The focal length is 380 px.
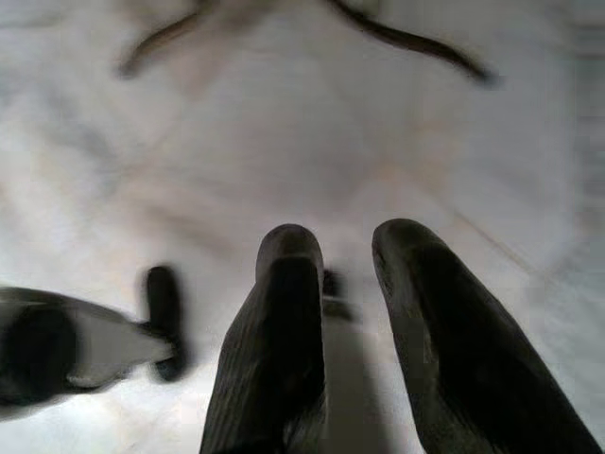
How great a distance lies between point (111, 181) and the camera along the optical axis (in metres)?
0.670

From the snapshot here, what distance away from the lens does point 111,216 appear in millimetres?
665

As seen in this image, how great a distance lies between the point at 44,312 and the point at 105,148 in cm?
42.5

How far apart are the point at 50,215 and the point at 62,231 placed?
0.126ft

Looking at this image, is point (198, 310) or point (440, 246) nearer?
point (440, 246)

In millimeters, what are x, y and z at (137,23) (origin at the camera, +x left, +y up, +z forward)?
(327, 396, 750)

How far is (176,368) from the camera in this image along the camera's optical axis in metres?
0.618

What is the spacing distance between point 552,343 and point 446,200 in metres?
0.279

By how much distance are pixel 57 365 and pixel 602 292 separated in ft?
2.405

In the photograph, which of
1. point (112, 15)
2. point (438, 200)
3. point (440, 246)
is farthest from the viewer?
point (112, 15)

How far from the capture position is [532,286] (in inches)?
23.84

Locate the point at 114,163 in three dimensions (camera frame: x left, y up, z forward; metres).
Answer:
(0.332, 0.106, 0.673)

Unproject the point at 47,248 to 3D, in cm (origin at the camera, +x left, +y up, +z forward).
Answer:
(45.5, -4.4, 67.7)

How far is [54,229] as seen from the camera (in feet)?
2.221

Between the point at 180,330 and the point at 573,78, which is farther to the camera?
the point at 573,78

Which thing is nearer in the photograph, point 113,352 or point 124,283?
point 113,352

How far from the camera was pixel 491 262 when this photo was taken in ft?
2.007

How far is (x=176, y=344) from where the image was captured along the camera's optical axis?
0.618 metres

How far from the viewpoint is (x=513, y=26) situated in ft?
2.701

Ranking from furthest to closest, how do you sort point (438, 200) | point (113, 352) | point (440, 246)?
point (438, 200), point (113, 352), point (440, 246)

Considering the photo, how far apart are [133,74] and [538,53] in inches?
33.02

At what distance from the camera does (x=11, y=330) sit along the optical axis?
1.005 feet

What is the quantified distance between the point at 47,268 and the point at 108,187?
0.591 feet
